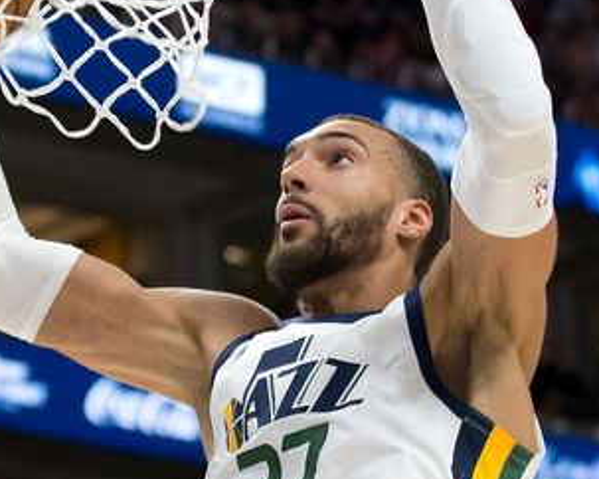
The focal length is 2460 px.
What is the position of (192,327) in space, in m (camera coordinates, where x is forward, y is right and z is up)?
(4.21, -0.18, -0.15)

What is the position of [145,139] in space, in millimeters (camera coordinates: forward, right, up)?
(18798, -1179, 764)

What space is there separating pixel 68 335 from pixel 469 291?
2.72ft

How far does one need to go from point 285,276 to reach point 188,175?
16.2 m

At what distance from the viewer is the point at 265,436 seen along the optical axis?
381 cm

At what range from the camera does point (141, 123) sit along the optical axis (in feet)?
60.1

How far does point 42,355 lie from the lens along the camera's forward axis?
58.4ft

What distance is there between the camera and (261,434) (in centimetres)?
382

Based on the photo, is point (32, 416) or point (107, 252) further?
point (107, 252)

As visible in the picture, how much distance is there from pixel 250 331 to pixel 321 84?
14973mm

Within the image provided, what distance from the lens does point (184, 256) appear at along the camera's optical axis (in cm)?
2081

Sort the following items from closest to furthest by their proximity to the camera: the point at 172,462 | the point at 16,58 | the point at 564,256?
the point at 16,58, the point at 172,462, the point at 564,256

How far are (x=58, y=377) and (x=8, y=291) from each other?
45.0 ft

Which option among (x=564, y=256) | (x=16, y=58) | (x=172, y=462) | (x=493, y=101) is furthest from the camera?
(x=564, y=256)

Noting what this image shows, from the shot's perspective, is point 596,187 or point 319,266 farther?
point 596,187

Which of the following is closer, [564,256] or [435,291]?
[435,291]

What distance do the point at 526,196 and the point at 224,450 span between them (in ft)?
2.23

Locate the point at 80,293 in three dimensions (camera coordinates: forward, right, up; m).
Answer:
(4.22, -0.38, -0.09)

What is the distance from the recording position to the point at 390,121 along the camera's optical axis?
19334 millimetres

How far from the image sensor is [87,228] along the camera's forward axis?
20750 millimetres

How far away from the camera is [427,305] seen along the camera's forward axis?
3.83 meters

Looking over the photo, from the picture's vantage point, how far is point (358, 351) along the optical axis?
3860 mm

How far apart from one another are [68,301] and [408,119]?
15.2 meters
